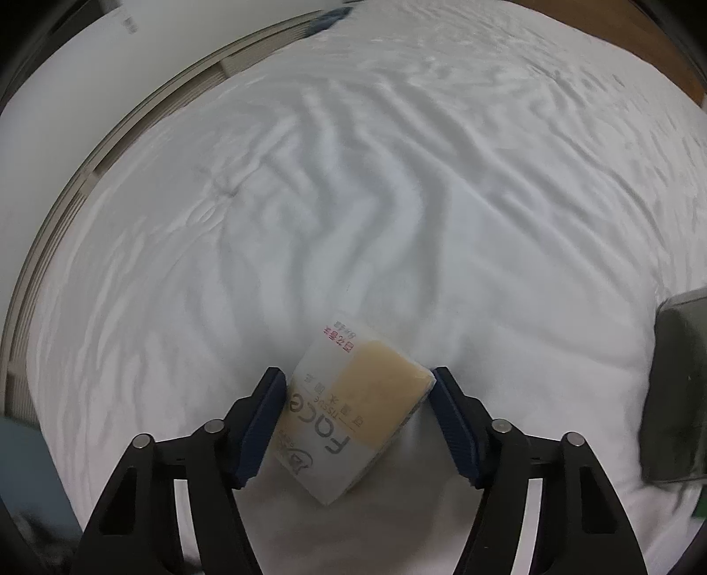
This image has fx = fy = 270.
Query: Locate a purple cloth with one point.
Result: Not found
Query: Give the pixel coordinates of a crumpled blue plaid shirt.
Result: Not in the image
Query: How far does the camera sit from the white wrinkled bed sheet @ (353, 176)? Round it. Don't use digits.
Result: Fourteen centimetres
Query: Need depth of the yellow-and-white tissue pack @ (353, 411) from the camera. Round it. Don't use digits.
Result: Eight centimetres
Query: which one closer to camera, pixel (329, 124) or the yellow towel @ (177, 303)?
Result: Not in the image
